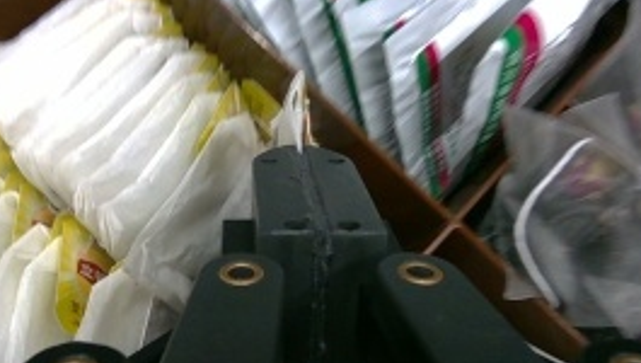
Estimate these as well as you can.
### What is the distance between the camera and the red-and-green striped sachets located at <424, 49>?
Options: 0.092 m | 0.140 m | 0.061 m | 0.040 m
0.140 m

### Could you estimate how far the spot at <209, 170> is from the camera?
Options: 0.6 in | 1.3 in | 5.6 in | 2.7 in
5.6 in

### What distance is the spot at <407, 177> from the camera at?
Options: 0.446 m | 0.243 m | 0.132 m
0.132 m

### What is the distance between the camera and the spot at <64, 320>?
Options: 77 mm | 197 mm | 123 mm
123 mm

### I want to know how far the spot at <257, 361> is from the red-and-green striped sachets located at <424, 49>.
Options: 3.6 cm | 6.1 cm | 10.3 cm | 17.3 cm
10.3 cm

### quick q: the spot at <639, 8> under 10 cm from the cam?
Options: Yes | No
No

